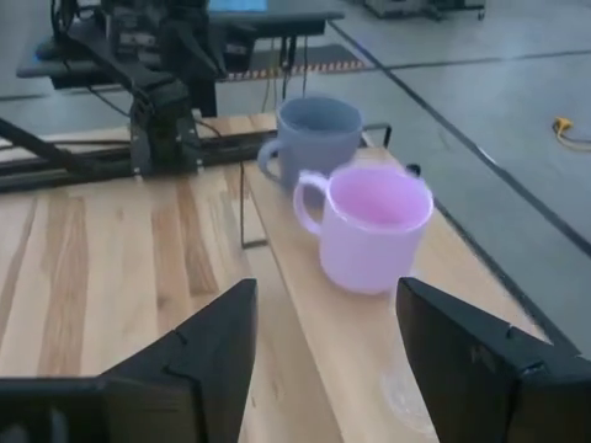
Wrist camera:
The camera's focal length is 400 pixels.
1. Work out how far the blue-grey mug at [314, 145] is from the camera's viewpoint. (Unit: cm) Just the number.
38.0
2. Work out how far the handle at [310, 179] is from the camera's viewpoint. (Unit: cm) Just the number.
35.3
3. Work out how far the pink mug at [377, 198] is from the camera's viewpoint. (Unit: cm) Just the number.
35.7
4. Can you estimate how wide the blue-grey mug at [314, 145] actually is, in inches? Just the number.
3.0
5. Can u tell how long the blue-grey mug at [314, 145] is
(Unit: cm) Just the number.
11.1
